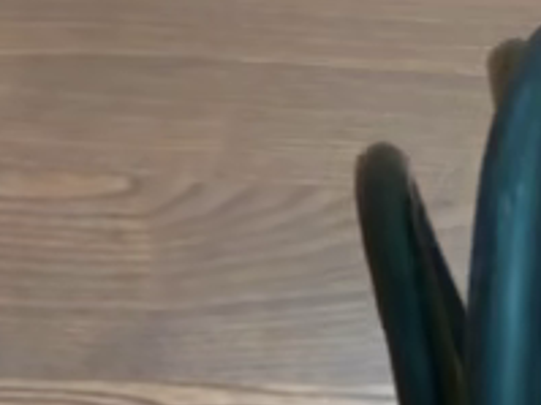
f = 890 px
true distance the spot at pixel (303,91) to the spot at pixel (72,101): 13.3 cm.
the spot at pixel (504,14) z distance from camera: 58.3 cm.
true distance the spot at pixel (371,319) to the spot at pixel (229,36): 21.2 cm.
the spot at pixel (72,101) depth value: 57.0 cm.
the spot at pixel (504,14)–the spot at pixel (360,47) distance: 10.0 cm.
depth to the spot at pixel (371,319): 47.8 cm.
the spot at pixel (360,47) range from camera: 57.7 cm.
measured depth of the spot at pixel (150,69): 57.9 cm.
